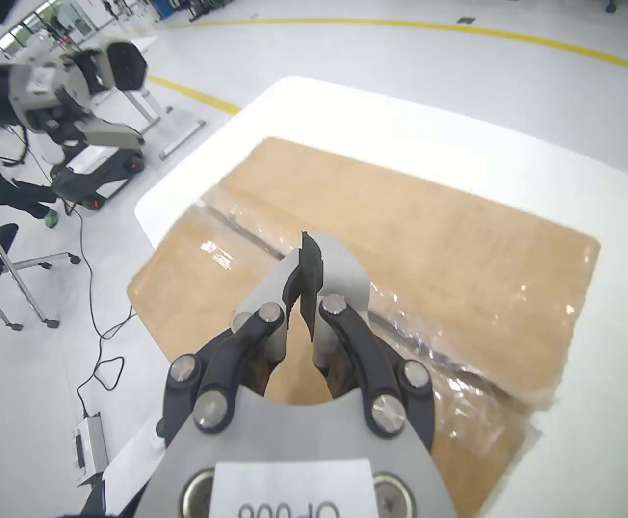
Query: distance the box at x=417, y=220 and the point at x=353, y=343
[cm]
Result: 13.1
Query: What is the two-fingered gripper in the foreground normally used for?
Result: It is normally used for grasping and holding objects.
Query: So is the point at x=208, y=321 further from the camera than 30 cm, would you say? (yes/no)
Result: no
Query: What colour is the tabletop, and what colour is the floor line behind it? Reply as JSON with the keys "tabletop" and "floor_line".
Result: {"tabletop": "white", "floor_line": "yellow"}
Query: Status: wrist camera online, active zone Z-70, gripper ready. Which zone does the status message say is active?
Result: The active zone is Z-70.
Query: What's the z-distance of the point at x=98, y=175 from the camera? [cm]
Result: 164.9
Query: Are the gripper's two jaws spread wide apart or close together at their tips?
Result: The jaws are close together at their tips.
